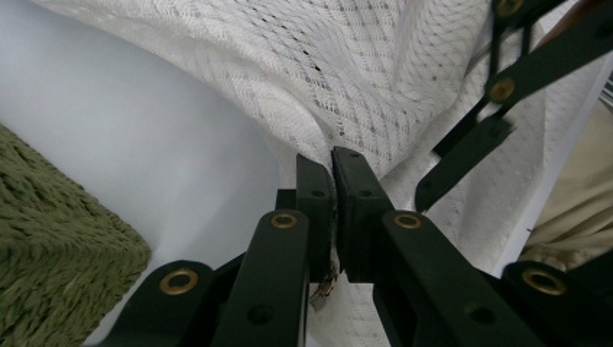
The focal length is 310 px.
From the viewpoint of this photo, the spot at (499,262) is 6 in away.
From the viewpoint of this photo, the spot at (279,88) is 4 in away.
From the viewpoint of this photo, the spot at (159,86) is 6 in away.
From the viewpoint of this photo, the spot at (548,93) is 7 in away.
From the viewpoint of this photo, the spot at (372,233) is 3 in away.
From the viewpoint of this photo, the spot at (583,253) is 8 in away.
